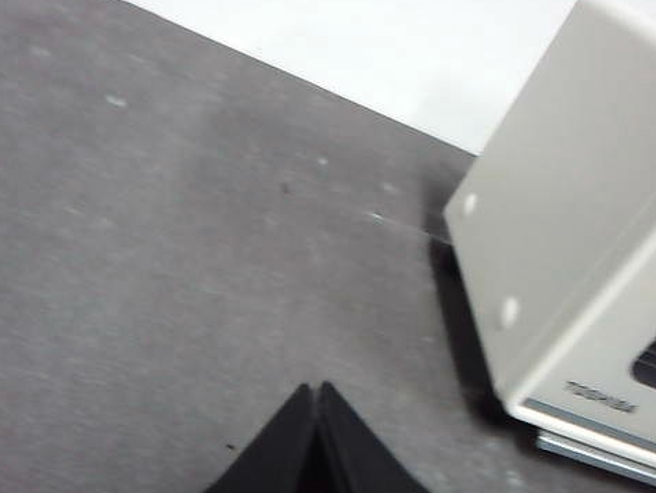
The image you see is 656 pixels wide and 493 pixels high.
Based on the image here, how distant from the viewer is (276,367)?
0.32 m

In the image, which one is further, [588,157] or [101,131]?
[101,131]

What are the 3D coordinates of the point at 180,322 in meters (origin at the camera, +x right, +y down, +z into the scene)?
(-0.073, 0.038, 0.312)

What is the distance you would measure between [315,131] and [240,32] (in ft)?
0.54

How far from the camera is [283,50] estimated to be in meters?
0.69

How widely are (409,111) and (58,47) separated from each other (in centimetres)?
37.6

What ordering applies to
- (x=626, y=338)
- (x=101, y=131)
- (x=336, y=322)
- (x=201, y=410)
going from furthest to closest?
(x=101, y=131), (x=336, y=322), (x=626, y=338), (x=201, y=410)

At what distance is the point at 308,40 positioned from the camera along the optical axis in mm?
680

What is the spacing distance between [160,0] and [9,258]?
17.76 inches

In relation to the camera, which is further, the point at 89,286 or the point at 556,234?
the point at 556,234

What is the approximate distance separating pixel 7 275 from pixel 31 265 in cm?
1.3

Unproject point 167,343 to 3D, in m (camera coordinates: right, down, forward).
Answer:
(-0.076, 0.046, 0.297)

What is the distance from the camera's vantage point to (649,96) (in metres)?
0.30

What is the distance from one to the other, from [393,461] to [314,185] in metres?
0.43

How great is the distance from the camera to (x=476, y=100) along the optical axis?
2.337 feet

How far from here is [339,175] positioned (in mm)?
542

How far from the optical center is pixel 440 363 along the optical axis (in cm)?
37.9

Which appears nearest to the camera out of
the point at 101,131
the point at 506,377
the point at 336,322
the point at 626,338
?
the point at 626,338

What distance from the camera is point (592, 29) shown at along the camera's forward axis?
14.41 inches

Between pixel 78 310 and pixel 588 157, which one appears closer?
pixel 78 310

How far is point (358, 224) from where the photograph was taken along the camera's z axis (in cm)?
48.1

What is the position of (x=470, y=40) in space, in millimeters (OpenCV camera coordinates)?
(152, -219, 676)

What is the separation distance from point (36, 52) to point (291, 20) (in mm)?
277
